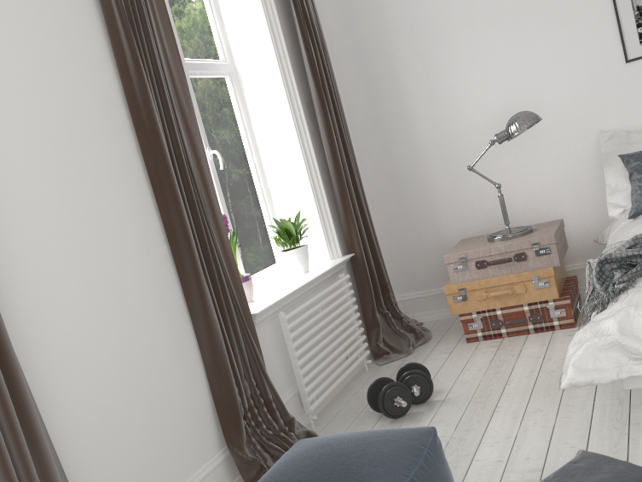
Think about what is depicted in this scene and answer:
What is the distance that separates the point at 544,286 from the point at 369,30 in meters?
2.09

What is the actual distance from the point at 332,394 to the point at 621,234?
5.76 feet

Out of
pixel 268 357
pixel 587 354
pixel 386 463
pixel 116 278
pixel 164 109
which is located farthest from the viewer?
pixel 268 357

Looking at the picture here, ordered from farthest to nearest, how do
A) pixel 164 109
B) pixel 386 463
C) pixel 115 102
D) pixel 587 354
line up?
pixel 164 109, pixel 115 102, pixel 587 354, pixel 386 463

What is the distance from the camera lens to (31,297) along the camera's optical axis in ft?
7.97

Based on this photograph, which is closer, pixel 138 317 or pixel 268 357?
pixel 138 317

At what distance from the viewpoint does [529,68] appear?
4.77 m

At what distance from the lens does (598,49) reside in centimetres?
459

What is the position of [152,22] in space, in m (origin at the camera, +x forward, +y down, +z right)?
(3.22, -0.92, -0.71)

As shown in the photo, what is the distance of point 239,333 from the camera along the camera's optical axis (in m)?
3.32

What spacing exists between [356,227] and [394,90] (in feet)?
3.49

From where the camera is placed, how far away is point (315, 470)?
2.18m

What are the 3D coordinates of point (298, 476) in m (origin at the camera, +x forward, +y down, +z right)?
(2.19, 0.69, -0.06)

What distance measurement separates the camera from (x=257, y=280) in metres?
4.40

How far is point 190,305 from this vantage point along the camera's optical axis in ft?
10.3

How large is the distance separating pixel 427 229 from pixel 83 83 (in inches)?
115

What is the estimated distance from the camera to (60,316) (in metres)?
2.52

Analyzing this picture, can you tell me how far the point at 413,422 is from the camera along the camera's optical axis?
3.49 m

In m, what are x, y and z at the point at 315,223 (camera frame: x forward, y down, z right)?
(4.62, -0.11, -0.03)

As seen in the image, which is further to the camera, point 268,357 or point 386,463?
point 268,357

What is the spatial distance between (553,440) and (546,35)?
275cm

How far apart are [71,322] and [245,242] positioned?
6.24 feet

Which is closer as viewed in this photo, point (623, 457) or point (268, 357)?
point (623, 457)
